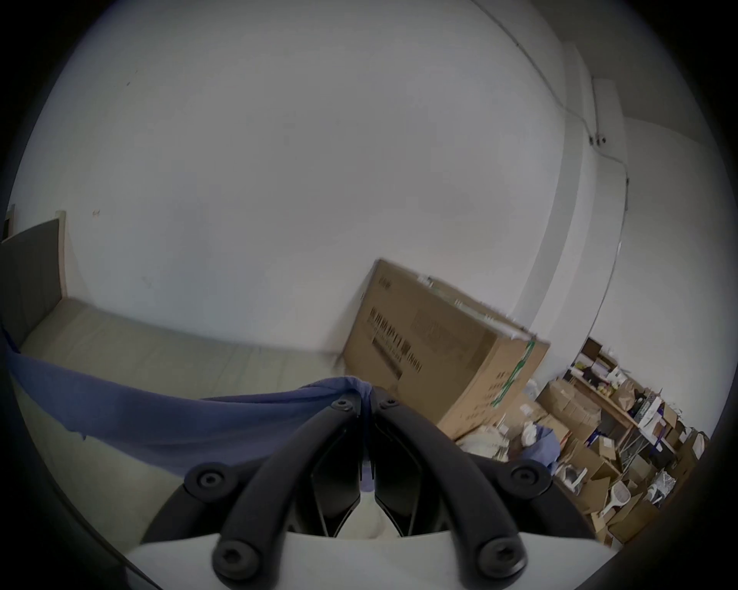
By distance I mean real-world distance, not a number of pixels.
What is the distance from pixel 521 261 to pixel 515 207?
40.8cm

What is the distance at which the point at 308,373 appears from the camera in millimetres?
825

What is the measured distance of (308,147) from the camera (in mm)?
629

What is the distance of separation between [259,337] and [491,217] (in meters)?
1.33

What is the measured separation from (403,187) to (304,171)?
404 millimetres

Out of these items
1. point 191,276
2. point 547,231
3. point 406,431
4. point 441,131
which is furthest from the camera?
point 547,231

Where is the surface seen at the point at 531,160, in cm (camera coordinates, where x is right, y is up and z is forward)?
(109.5, 91.5, 101.8)

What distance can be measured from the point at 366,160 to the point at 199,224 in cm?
65.0

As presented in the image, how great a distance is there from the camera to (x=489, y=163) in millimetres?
925

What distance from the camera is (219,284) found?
683 millimetres

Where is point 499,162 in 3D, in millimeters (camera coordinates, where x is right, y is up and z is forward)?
(735, 752, 943)

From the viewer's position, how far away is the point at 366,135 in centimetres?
68.7

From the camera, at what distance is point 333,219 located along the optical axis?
0.79 metres

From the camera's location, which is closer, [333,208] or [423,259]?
[333,208]

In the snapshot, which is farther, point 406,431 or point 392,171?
point 392,171

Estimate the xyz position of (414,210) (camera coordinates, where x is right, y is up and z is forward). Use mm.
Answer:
(199, 369, 890)

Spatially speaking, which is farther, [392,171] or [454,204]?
[454,204]

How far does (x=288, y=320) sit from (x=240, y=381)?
32.9 cm

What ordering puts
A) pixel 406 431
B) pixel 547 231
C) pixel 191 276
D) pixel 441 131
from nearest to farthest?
pixel 406 431, pixel 191 276, pixel 441 131, pixel 547 231

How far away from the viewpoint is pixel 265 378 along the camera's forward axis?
0.69 m

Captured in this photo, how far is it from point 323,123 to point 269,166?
246mm

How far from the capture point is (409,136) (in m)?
0.75

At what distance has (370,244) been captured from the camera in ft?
2.89
